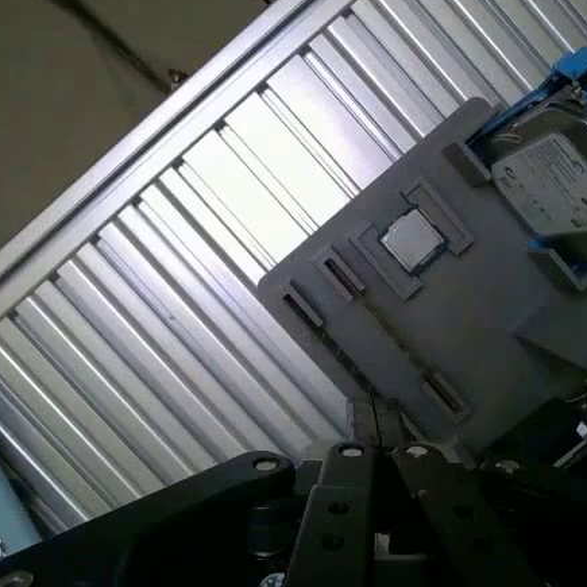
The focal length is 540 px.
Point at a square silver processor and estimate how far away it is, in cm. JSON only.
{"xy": [412, 239], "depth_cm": 35.6}
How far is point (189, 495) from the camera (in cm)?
9.4
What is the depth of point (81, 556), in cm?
7.7
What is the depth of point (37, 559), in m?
0.076
